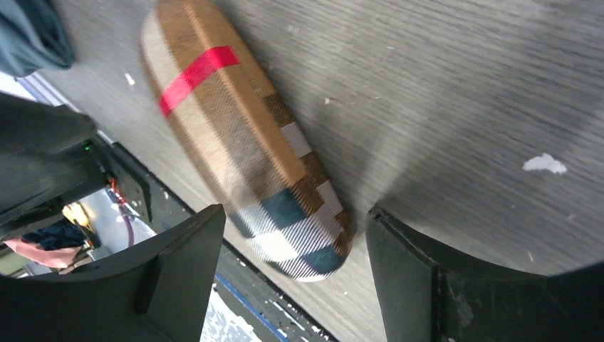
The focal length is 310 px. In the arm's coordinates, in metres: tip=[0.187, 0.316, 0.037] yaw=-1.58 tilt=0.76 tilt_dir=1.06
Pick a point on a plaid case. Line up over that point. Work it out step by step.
Plaid case: pixel (236, 130)
Going straight down, the gripper lands at: (292, 212)
Offset right in the picture: about -0.024 m
Offset up in the picture: about 0.039 m
Picture right, in the arm's axes = (cos(yaw), sin(yaw)) = (cos(-1.58), sin(-1.58)) = (-0.009, -1.000)
Picture up, in the arm's axes = (-sin(yaw), cos(yaw)) = (1.000, -0.009)
Move = offset right * picture right + offset up * picture up = -0.024 * (-0.009, -1.000) + 0.039 * (1.000, -0.009) = (0.039, 0.024) m
New position = tip + move = (0.187, 0.316) + (0.039, 0.024) = (0.226, 0.340) m
Distance to move = sqrt(0.039^2 + 0.024^2) = 0.046 m
Lined up before the move (within 0.02 m)? 0.046 >= 0.02, so no
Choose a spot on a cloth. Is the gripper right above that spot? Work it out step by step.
Cloth: pixel (34, 44)
Going straight down, the gripper lands at: (292, 212)
Offset right in the picture: about -0.299 m
Offset up in the picture: about 0.051 m
Picture right, in the arm's axes = (cos(yaw), sin(yaw)) = (cos(-1.58), sin(-1.58)) = (-0.009, -1.000)
Picture up, in the arm's axes = (-sin(yaw), cos(yaw)) = (1.000, -0.009)
Move = offset right * picture right + offset up * picture up = -0.299 * (-0.009, -1.000) + 0.051 * (1.000, -0.009) = (0.054, 0.299) m
New position = tip + move = (0.187, 0.316) + (0.054, 0.299) = (0.241, 0.615) m
Distance to move = sqrt(0.054^2 + 0.299^2) = 0.304 m
Lined up (within 0.02 m)? 0.304 >= 0.02, so no
